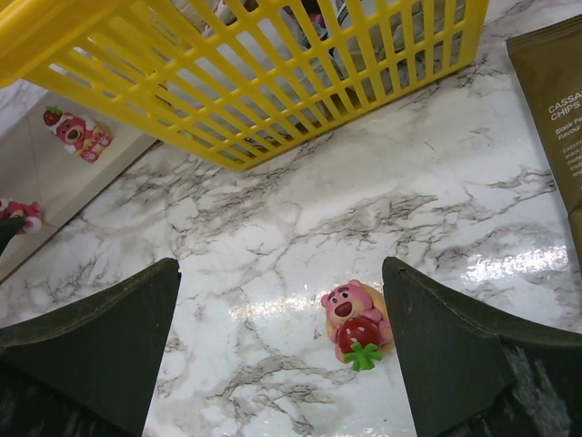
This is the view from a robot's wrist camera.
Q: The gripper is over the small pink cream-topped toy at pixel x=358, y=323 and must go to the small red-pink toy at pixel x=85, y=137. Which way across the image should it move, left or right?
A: left
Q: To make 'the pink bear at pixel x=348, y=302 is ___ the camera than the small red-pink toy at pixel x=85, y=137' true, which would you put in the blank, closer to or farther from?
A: closer to
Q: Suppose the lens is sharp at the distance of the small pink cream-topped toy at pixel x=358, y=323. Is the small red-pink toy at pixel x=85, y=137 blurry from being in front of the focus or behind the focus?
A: behind the focus
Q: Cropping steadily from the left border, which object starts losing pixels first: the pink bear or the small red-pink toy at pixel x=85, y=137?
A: the small red-pink toy
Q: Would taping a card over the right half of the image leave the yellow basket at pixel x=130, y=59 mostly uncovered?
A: yes
